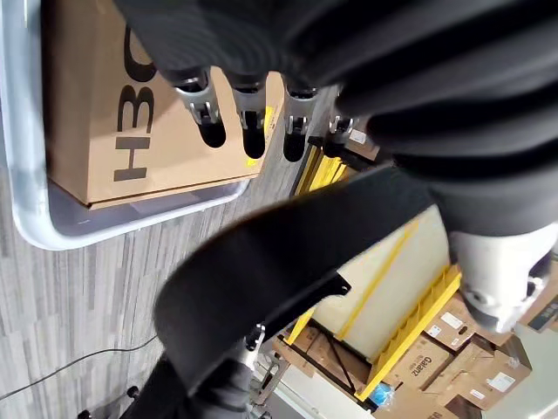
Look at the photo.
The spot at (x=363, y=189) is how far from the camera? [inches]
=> 5.5 in.
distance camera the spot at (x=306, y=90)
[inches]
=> Around 4.5 in.
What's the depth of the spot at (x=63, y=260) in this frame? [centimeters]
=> I'd say 87.0 cm.
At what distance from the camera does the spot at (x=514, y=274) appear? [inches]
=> About 2.8 in from the camera.
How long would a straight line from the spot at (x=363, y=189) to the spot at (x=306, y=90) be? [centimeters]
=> It's about 5.5 cm.
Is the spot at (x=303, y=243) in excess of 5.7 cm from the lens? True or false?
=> true
